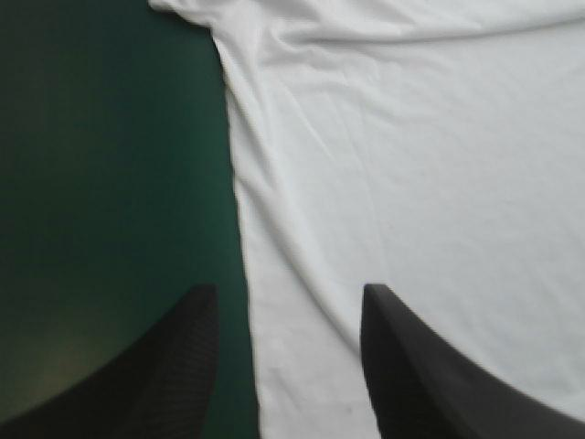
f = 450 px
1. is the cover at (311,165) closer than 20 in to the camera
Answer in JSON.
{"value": true}
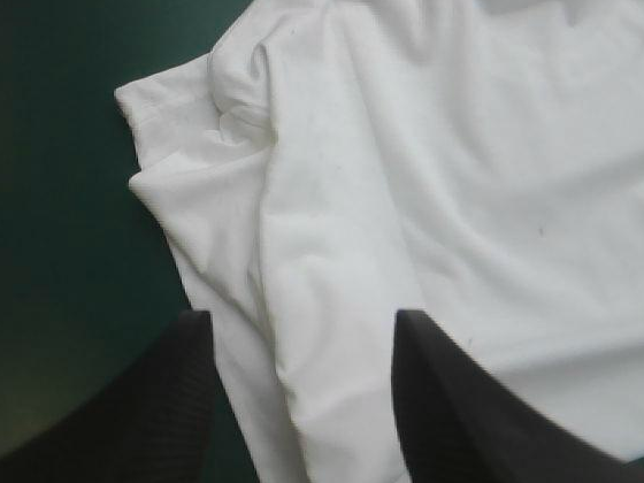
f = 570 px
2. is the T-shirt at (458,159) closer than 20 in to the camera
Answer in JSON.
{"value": true}
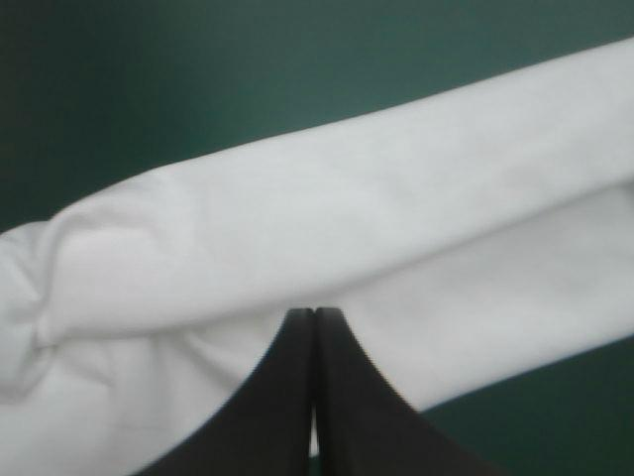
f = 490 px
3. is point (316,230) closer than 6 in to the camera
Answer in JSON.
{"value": false}
